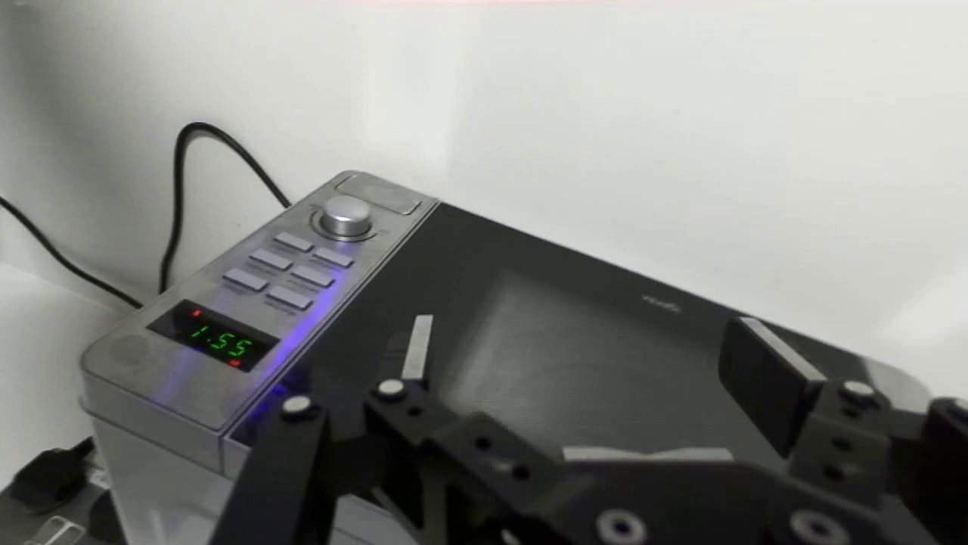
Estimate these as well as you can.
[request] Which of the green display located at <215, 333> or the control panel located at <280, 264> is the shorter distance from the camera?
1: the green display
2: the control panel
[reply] 1
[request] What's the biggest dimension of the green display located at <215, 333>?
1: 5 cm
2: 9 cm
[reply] 1
